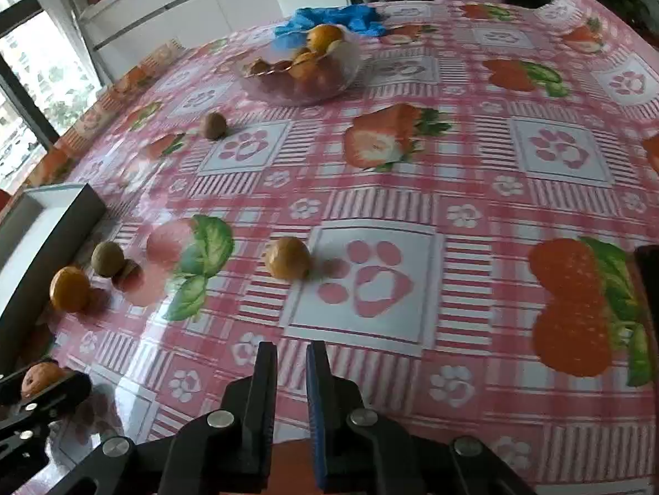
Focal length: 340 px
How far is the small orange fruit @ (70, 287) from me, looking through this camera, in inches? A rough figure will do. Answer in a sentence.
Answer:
The small orange fruit @ (70, 287) appears at a camera distance of 9 inches.
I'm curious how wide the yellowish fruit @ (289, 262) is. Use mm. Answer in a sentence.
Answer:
The true width of the yellowish fruit @ (289, 262) is 24 millimetres.
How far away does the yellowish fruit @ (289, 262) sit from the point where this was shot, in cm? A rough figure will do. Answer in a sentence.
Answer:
The distance from the camera to the yellowish fruit @ (289, 262) is 18 centimetres.
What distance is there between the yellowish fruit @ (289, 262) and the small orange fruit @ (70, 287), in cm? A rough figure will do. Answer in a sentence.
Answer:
The vector from the yellowish fruit @ (289, 262) to the small orange fruit @ (70, 287) has a length of 17 centimetres.
